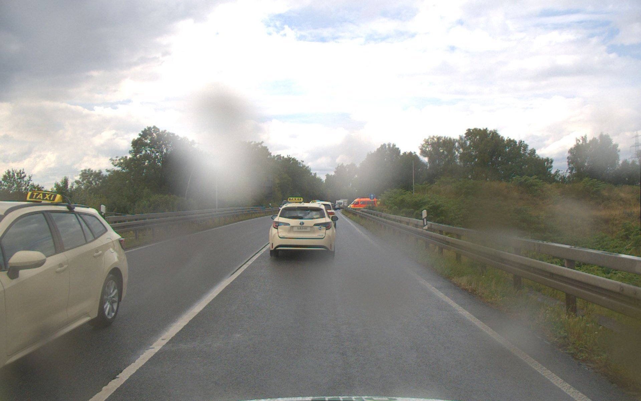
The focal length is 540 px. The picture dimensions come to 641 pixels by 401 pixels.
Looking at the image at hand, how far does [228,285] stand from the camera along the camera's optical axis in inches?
381

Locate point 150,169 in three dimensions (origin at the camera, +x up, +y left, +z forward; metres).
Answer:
(3.69, 24.51, 75.43)

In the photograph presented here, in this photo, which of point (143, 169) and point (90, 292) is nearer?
point (90, 292)

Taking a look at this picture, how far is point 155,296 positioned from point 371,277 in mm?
4452

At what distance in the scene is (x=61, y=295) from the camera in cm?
506

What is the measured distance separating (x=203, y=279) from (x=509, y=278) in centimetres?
575

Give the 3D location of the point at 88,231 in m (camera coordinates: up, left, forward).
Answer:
(-0.38, 2.74, 6.24)

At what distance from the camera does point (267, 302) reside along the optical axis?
8.13 m

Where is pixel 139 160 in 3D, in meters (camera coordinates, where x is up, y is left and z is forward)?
(5.12, 26.94, 77.92)

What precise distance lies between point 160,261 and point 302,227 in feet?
11.7

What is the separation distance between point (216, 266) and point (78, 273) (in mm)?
6940

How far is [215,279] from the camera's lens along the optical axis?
10.4m

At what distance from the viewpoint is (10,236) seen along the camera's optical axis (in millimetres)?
4568

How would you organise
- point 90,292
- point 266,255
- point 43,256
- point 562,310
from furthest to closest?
1. point 266,255
2. point 562,310
3. point 90,292
4. point 43,256

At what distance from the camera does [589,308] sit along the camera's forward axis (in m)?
7.43

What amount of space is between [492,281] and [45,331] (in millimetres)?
7475

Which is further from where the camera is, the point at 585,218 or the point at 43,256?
the point at 585,218

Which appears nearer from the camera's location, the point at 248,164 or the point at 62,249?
the point at 62,249

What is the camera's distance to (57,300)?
16.7 feet

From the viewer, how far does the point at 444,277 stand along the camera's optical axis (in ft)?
36.1

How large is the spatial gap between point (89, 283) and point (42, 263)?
0.79m

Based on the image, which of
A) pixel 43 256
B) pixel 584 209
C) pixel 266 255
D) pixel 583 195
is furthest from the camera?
pixel 583 195

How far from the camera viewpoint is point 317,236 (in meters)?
13.5
